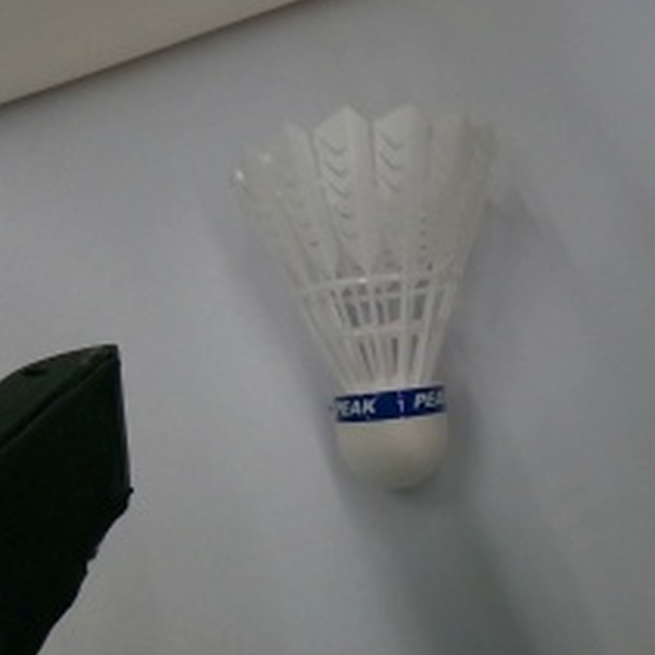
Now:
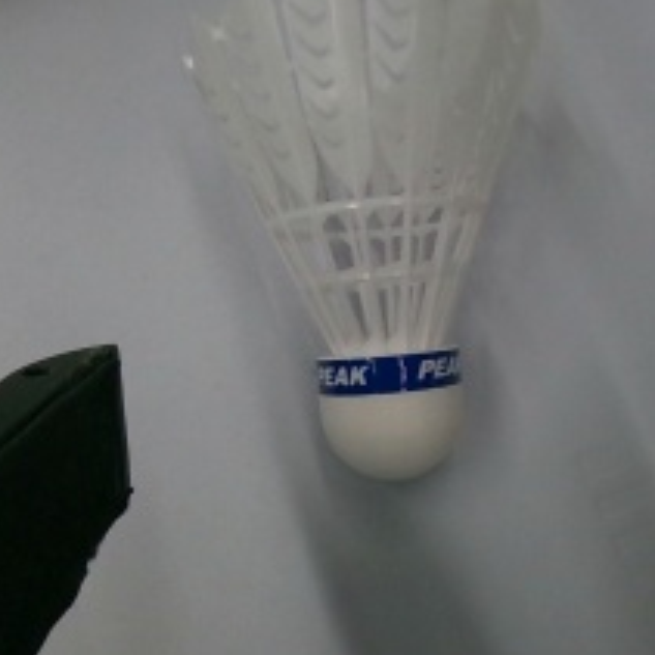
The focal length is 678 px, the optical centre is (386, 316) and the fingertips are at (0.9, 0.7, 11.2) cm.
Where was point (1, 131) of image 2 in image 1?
[67, 218]
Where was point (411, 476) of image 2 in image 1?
[408, 485]
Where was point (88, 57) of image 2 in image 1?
[140, 160]
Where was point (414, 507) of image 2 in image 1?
[411, 511]
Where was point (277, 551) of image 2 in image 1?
[300, 551]
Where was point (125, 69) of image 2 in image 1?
[172, 170]
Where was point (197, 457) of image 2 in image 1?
[233, 478]
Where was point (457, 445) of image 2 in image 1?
[445, 460]
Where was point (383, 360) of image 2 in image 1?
[386, 394]
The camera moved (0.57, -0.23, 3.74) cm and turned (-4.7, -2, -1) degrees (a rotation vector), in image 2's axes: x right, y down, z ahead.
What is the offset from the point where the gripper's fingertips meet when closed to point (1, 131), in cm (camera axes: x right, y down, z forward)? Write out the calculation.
Match in image 1: (67, 218)
Lens distortion: small
Without the rotation = (67, 218) rotated by (4.7, 2, 1) degrees = (93, 157)
Shift in x = 93 - 1 = 92 px
Pixels from centre = 93 - 386 = -293 px
Depth = (focal length * move right - pixels from centre * move ahead) / shift = (678 * 0.57 - (-293) * 3.74) / 92 = (386.46 - (-1095.82)) / 92 = 1482.28 / 92 = 16.1 cm
Right of the camera = (x - centre x) * depth / focal length = (1 - 386) * 16.1 / 678 = -9.1 cm
Down from the camera = (y - centre y) * depth / focal length = (131 - 316) * 16.1 / 678 = -4.4 cm
Offset = (right, down, depth) - fingertips = (-9.1, -4.4, 16.1) - (0.9, 0.7, 11.2) = (-10.0, -5.1, 4.9) cm
Would the fingertips close on that exact spot? no
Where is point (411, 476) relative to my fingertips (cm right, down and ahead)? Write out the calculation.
Match in image 1: (408, 485)
Lens distortion: small
Without the rotation = (408, 485) rotated by (4.7, 2, 1) degrees = (429, 428)
Shift in y = 428 - 476 = -48 px
Pixels from centre = 428 - 316 = 112 px
Depth = (focal length * move down - pixels from centre * move ahead) / shift = (678 * (-0.23) - 112 * 3.74) / (-48) = (-155.94 - 418.88) / (-48) = -574.82 / (-48) = 12.0 cm
Right of the camera = (x - centre x) * depth / focal length = (411 - 386) * 12.0 / 678 = 0.4 cm
Down from the camera = (y - centre y) * depth / focal length = (476 - 316) * 12.0 / 678 = 2.8 cm
Offset = (right, down, depth) - fingertips = (0.4, 2.8, 12.0) - (0.9, 0.7, 11.2) = (-0.5, 2.1, 0.8) cm
Would the fingertips close on that exact spot? no
